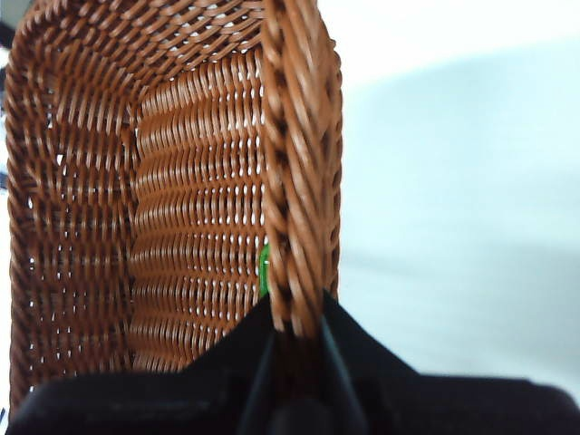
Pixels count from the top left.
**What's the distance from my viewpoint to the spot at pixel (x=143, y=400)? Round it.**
5cm or so.

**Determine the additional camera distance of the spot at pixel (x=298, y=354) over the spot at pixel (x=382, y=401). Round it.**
4cm behind.

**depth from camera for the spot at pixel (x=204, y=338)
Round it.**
22cm, roughly.

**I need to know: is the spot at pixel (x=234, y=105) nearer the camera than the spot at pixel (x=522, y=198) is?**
Yes

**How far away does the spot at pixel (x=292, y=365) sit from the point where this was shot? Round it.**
Depth: 10cm.

